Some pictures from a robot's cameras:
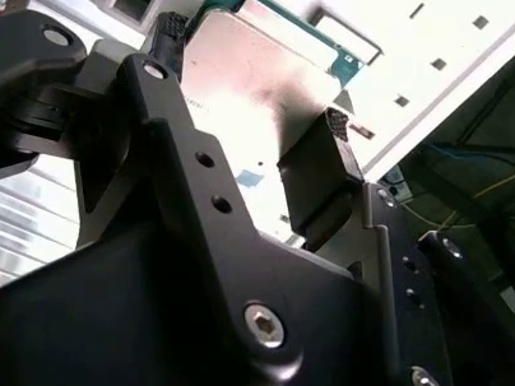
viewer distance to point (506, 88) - 1342mm.
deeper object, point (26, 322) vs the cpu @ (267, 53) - The cpu @ (267, 53).
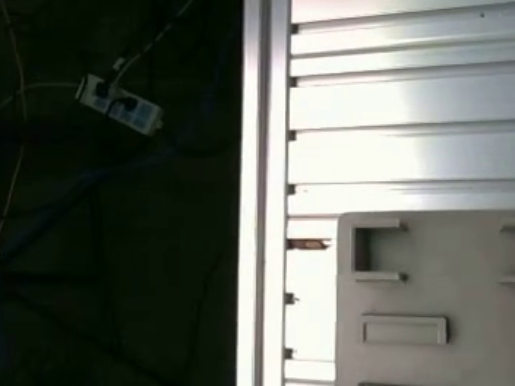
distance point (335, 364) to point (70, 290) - 1062mm.
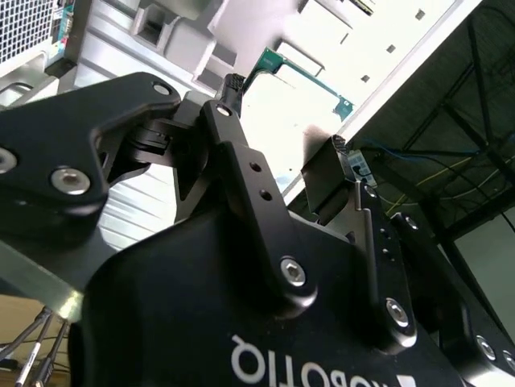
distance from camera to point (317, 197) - 148mm.
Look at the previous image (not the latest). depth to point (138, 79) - 1351mm.
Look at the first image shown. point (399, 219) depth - 124mm.
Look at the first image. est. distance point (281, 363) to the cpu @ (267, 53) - 107mm.
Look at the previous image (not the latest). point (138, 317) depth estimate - 1262mm.
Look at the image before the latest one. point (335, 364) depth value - 383mm.
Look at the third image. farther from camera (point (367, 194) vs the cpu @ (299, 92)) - The cpu @ (299, 92).
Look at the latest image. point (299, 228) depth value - 94mm.
